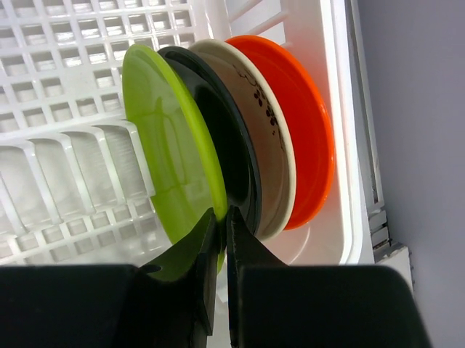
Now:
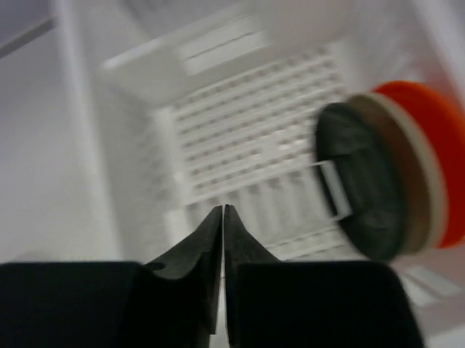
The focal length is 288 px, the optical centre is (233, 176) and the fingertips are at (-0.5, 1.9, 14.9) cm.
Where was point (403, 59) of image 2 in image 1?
[271, 14]
